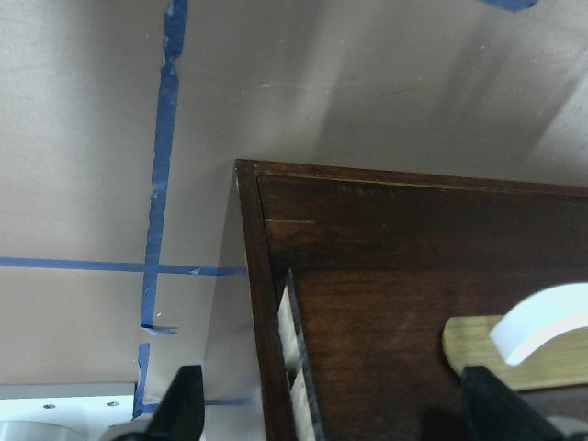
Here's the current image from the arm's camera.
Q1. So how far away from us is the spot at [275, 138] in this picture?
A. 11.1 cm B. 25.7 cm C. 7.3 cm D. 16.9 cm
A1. B

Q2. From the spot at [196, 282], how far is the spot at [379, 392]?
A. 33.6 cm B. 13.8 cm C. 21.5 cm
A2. C

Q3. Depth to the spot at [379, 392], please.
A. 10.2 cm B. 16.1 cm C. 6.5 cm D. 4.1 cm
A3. B

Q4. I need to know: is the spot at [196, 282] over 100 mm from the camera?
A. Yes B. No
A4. A

